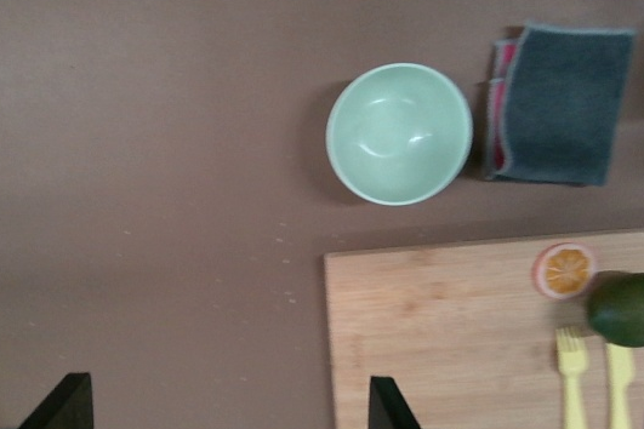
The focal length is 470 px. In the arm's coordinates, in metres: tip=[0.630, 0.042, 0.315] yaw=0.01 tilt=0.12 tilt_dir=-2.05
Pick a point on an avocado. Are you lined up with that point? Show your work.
Avocado: pixel (620, 302)
Spot straight below the gripper: (269, 206)
Error right in the picture ≈ 0.319 m
Error up in the picture ≈ -0.076 m
Picture right, in the arm's axes = (cos(yaw), sin(yaw)) = (cos(0.01), sin(0.01)) = (1.000, 0.010)
Picture up, in the arm's axes = (-sin(yaw), cos(yaw)) = (-0.010, 1.000)
Move = error right × picture right + error up × picture up = 0.319 × (1.000, 0.010) + (-0.076) × (-0.010, 1.000) = (0.320, -0.073) m
Goal = tip + move = (0.630, 0.042) + (0.320, -0.073) = (0.950, -0.031) m
Length of the move = √(0.320² + (-0.073)²) = 0.328 m
Lined up (within 0.02 m)? 0.328 ≥ 0.02, so no
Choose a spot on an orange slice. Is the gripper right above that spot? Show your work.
Orange slice: pixel (566, 268)
Spot straight below the gripper: (269, 206)
Error right in the picture ≈ 0.292 m
Error up in the picture ≈ -0.058 m
Picture right, in the arm's axes = (cos(yaw), sin(yaw)) = (cos(0.01), sin(0.01)) = (1.000, 0.010)
Picture up, in the arm's axes = (-sin(yaw), cos(yaw)) = (-0.010, 1.000)
Move = error right × picture right + error up × picture up = 0.292 × (1.000, 0.010) + (-0.058) × (-0.010, 1.000) = (0.293, -0.055) m
Goal = tip + move = (0.630, 0.042) + (0.293, -0.055) = (0.923, -0.013) m
Length of the move = √(0.293² + (-0.055)²) = 0.298 m
Lined up (within 0.02 m)? 0.298 ≥ 0.02, so no
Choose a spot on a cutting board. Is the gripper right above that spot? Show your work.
Cutting board: pixel (452, 320)
Spot straight below the gripper: (269, 206)
Error right in the picture ≈ 0.189 m
Error up in the picture ≈ -0.117 m
Picture right, in the arm's axes = (cos(yaw), sin(yaw)) = (cos(0.01), sin(0.01)) = (1.000, 0.010)
Picture up, in the arm's axes = (-sin(yaw), cos(yaw)) = (-0.010, 1.000)
Move = error right × picture right + error up × picture up = 0.189 × (1.000, 0.010) + (-0.117) × (-0.010, 1.000) = (0.190, -0.115) m
Goal = tip + move = (0.630, 0.042) + (0.190, -0.115) = (0.820, -0.073) m
Length of the move = √(0.190² + (-0.115)²) = 0.222 m
Lined up (within 0.02 m)? 0.222 ≥ 0.02, so no
